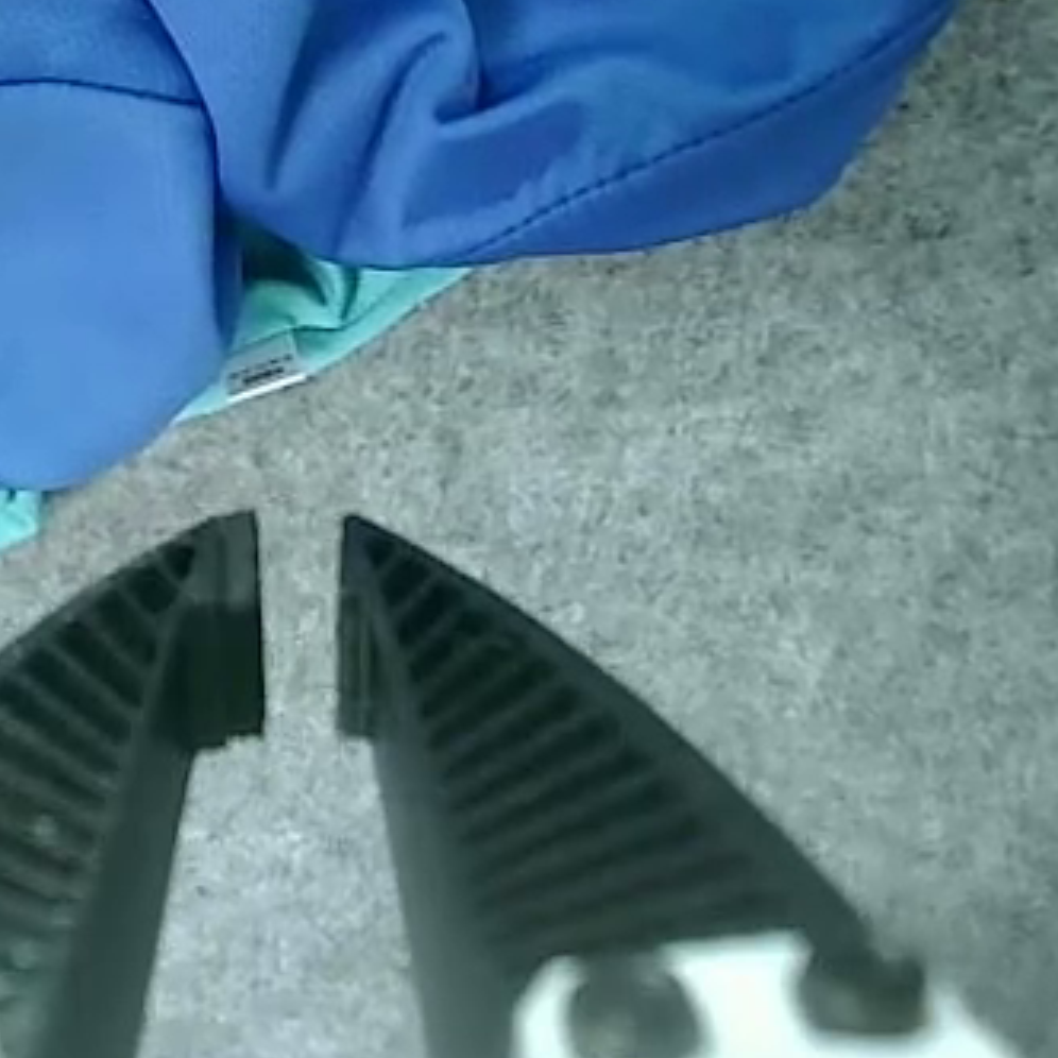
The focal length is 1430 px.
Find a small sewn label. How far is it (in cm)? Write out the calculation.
Position in the image: (266, 368)
Edge pixels: (224, 383), (298, 354)
Apparent size = sqrt((298 - 224)^2 + (383 - 354)^2) = 79 px
Real size: about 1.3 cm
Distance = focal length * real size / apparent size = 1430 * 1.3 / 79 = 23.5 cm
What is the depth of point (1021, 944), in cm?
25.3
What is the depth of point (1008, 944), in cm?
25.4
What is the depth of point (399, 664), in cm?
10.7
